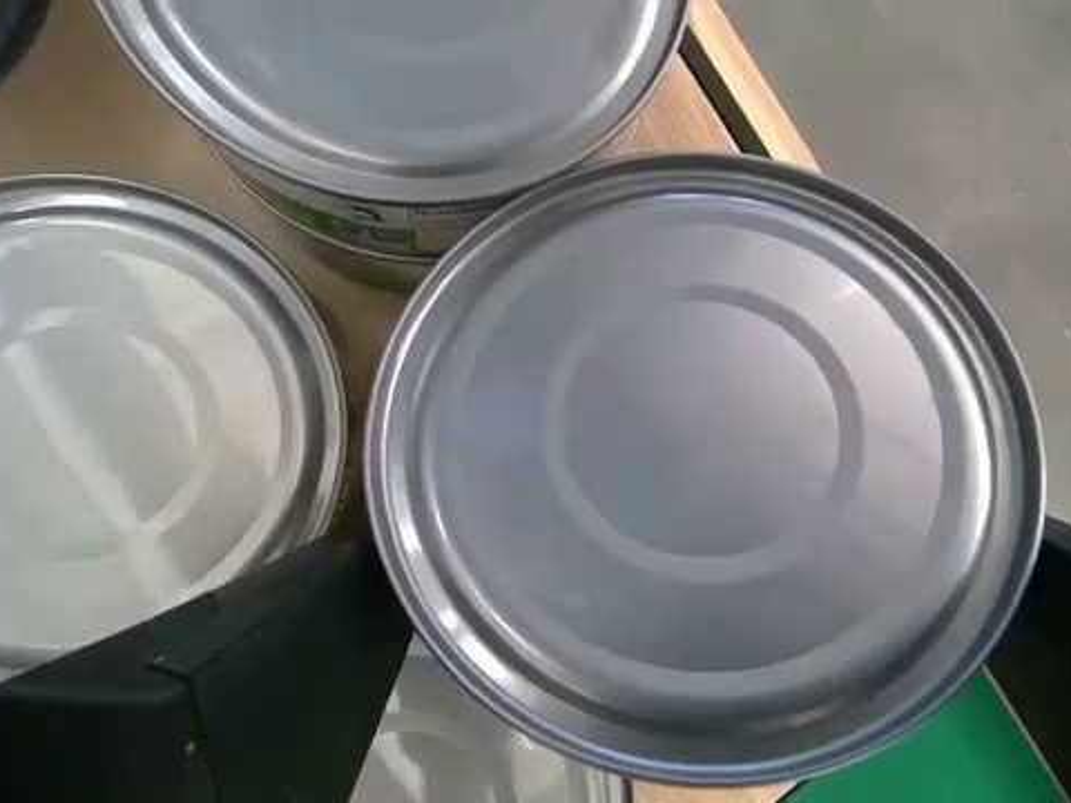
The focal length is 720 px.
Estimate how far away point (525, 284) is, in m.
0.099
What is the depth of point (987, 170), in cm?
123.3
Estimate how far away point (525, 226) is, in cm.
9.9
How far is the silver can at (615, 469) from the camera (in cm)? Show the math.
Real size ≈ 8.7 cm
Edge pixels: (367, 469), (1040, 469)
Apparent size = 1040 − 367 = 673 px
Distance = focal length × real size / apparent size = 720 × 8.7 / 673 = 9.3 cm
